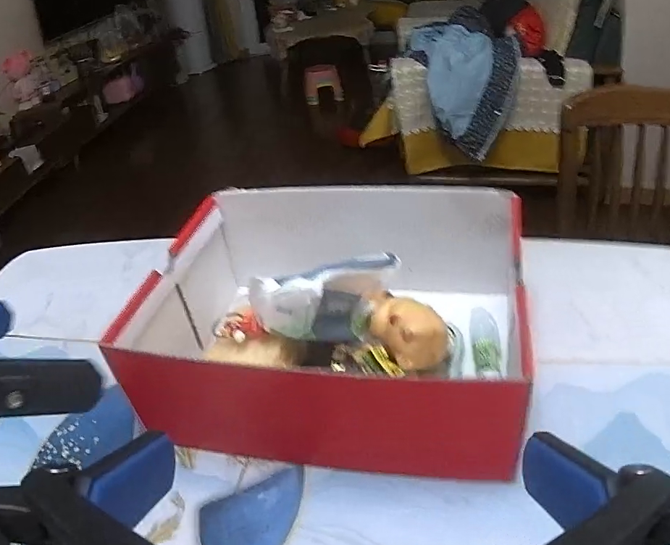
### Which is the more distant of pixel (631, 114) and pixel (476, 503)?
pixel (631, 114)

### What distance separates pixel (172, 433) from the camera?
0.375 metres

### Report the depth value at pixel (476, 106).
1.641 metres

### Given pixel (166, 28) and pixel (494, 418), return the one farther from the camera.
pixel (166, 28)

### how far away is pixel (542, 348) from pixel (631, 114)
0.705 metres

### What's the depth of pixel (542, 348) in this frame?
0.422 metres

